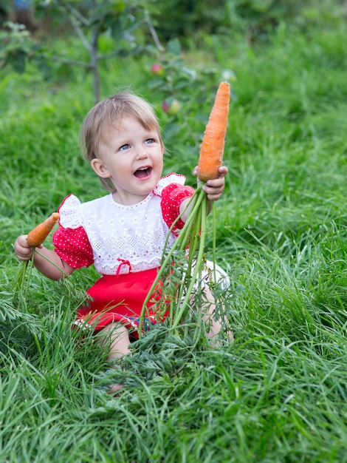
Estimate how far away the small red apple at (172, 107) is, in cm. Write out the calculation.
Endpoints: (161, 107), (181, 107)
Real span ≈ 12.2 cm
Span in pixels = 181 - 161 = 20 px
Focal length ≈ 580 px
Distance = focal length × real span / span in pixels = 580 × 12.2 / 20 = 353.8 cm
